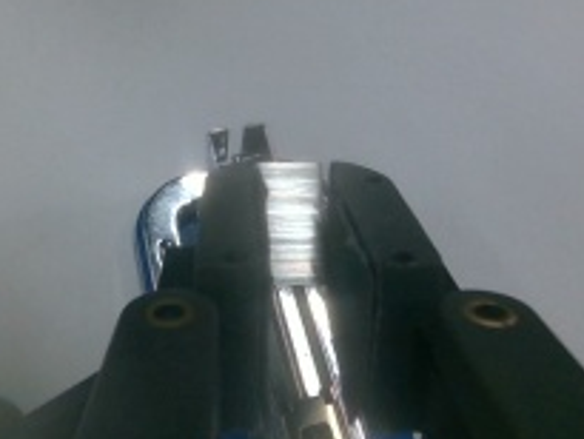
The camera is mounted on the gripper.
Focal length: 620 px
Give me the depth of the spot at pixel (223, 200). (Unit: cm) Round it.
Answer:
9 cm.
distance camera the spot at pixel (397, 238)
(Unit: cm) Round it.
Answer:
9 cm.
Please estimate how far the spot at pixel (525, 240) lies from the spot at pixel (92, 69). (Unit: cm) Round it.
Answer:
15 cm.
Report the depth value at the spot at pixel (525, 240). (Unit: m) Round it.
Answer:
0.19 m.
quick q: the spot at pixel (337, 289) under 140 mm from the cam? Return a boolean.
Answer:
True
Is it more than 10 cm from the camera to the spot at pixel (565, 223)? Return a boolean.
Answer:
True
